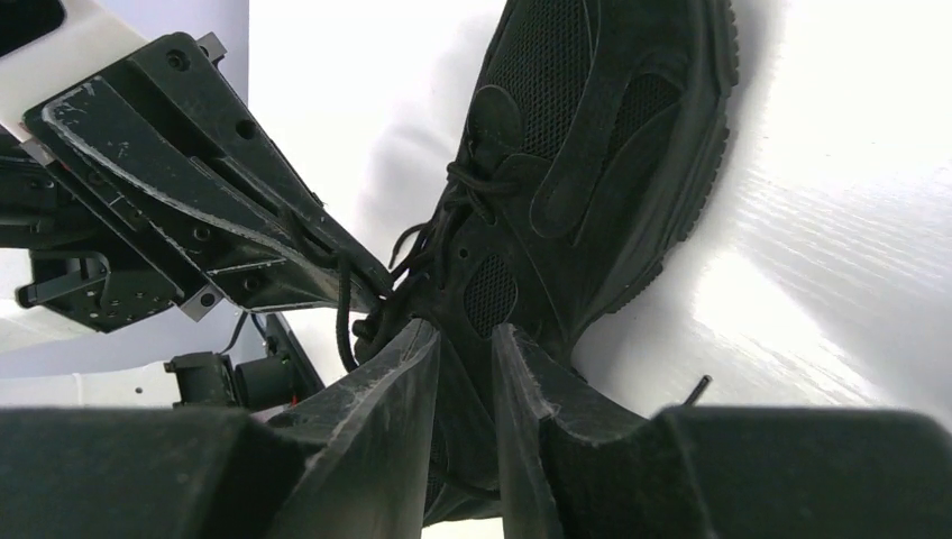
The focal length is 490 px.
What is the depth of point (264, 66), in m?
0.587
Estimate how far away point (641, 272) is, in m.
0.191
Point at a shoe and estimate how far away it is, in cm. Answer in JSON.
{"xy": [583, 168], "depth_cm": 15.5}
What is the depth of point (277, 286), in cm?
20.8
